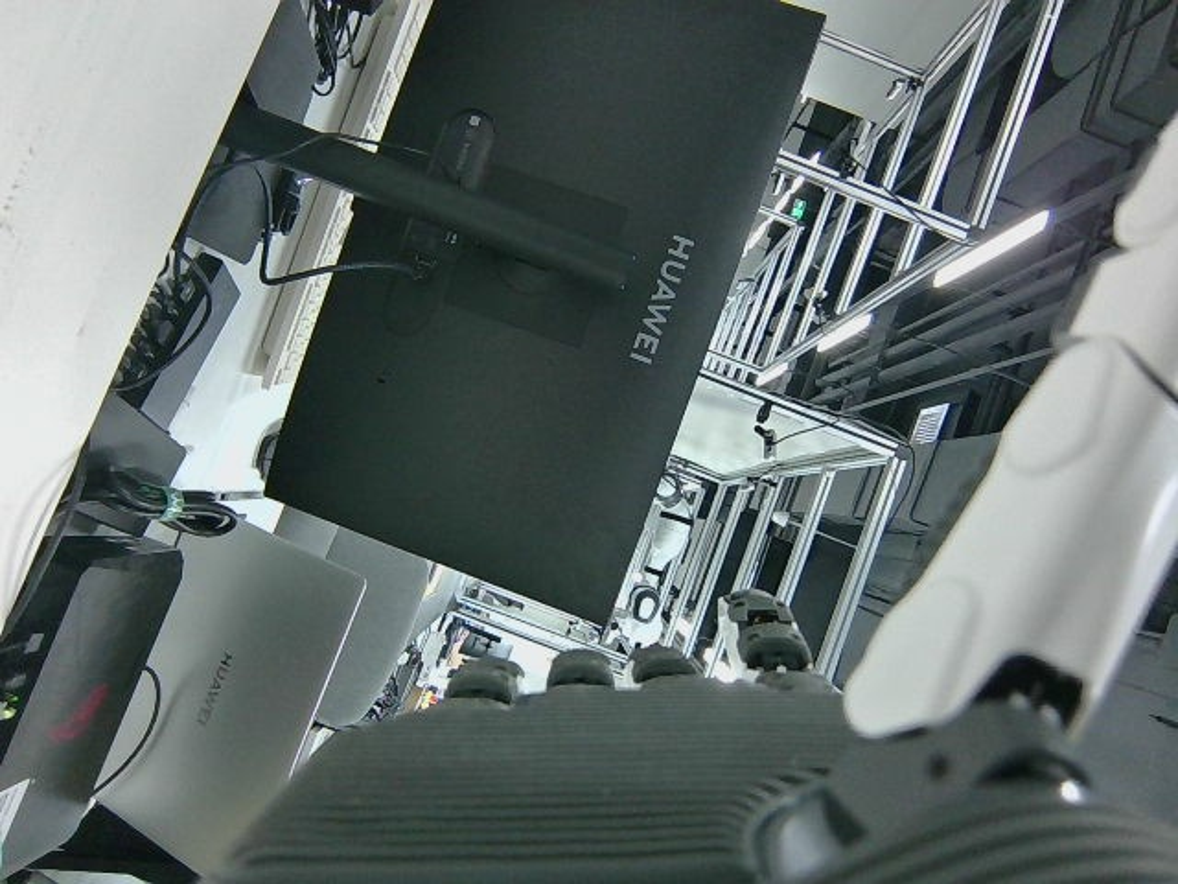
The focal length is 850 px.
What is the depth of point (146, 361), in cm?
65.0
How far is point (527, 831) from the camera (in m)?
0.102
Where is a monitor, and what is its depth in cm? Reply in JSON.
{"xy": [485, 415], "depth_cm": 69.9}
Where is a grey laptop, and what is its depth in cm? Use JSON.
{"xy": [260, 617], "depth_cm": 80.7}
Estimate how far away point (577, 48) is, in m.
0.704
